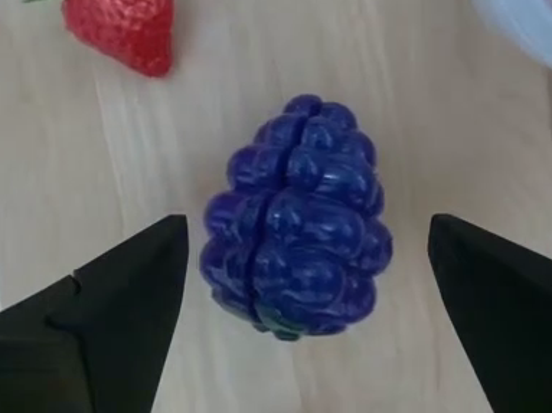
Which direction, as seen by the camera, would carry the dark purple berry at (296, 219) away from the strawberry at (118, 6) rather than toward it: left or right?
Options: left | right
right
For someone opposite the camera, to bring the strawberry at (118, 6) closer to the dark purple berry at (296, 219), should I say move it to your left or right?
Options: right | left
left
